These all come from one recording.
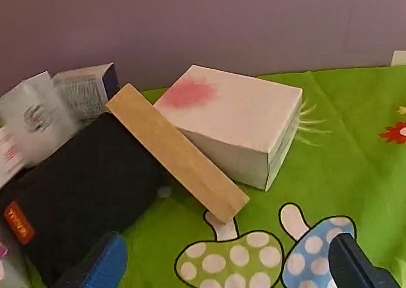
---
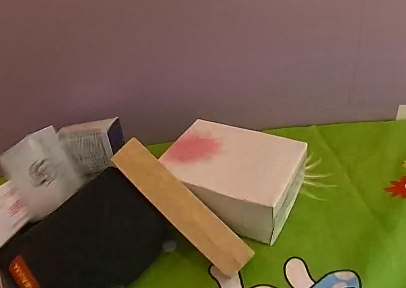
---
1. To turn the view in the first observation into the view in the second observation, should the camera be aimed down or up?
up
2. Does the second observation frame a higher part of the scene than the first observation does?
yes
